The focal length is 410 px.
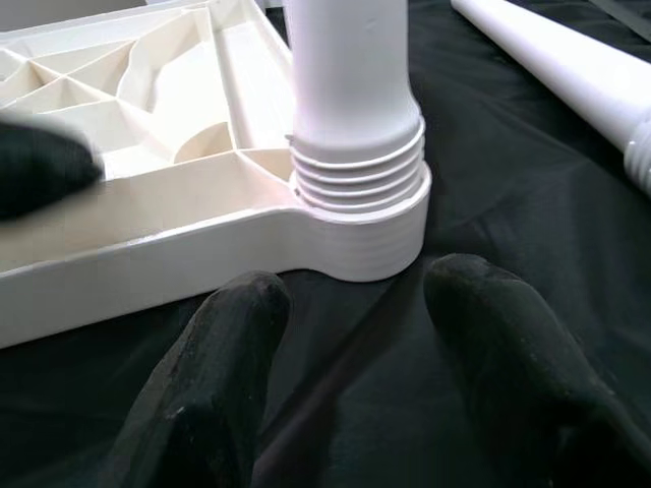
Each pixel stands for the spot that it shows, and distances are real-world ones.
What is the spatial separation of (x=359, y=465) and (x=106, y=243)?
0.121 metres

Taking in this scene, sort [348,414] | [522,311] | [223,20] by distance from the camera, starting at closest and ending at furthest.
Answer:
1. [522,311]
2. [348,414]
3. [223,20]

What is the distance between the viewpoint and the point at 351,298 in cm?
15.2

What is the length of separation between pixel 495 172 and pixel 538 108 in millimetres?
80

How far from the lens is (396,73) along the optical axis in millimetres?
121

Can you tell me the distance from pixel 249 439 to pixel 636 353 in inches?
4.62

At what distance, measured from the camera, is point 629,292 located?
0.137 metres

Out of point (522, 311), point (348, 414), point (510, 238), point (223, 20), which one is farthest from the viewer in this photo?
point (223, 20)

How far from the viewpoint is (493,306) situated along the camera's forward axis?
0.069 metres

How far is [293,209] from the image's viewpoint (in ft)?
0.468

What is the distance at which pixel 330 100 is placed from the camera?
0.121m

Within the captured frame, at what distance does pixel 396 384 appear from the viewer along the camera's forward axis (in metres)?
0.124

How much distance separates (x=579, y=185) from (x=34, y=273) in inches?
8.56

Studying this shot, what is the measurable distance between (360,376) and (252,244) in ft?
0.193

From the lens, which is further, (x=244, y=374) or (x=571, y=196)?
(x=571, y=196)

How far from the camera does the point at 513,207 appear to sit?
0.582ft

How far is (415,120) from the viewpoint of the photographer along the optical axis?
0.132 meters

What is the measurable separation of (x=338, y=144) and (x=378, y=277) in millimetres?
54

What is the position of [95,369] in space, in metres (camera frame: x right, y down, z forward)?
(-0.081, 0.046, 0.143)

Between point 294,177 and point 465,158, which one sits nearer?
point 294,177

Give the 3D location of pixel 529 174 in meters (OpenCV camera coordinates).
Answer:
(0.098, -0.031, 0.194)

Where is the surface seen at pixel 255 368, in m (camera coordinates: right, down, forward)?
(-0.012, 0.023, 0.072)
